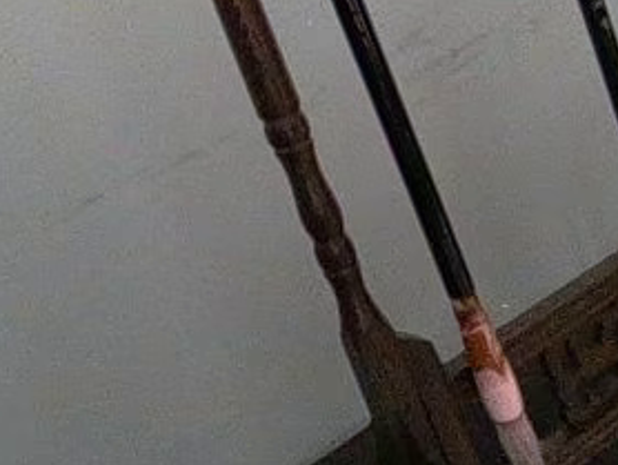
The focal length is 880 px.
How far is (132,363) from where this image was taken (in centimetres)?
41.2

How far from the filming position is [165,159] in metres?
0.396

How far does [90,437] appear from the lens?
0.412 meters

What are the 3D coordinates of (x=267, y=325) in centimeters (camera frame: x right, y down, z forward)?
(-2.0, 4.4, 43.2)

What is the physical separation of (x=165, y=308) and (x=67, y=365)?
50 mm

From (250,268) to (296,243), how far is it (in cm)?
2.6

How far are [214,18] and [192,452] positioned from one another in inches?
8.13

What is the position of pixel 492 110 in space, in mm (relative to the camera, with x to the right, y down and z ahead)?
(94, -63, 450)

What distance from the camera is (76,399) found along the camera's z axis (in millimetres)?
406

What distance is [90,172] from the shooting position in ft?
1.266

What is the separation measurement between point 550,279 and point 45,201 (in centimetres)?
26.9

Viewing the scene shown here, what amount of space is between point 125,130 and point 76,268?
65mm

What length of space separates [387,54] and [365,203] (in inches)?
2.91

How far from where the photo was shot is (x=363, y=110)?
0.425 m

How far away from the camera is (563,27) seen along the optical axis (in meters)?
0.455

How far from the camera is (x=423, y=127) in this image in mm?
439

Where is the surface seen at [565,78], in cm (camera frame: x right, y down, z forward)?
(13.6, -8.2, 46.2)

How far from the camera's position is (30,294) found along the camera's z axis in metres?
0.388
